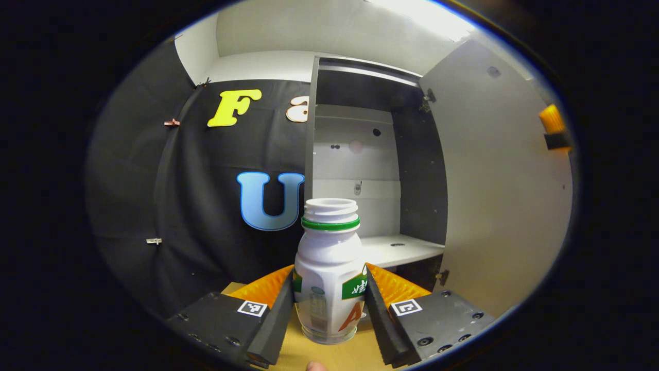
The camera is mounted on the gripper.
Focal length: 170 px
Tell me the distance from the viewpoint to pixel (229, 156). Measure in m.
0.477
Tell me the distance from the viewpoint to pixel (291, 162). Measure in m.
0.501
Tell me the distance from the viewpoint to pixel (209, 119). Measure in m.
0.467
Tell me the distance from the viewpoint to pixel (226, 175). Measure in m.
0.469
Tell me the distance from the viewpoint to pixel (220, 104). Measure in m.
0.478
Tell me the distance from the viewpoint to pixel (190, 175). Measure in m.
0.436
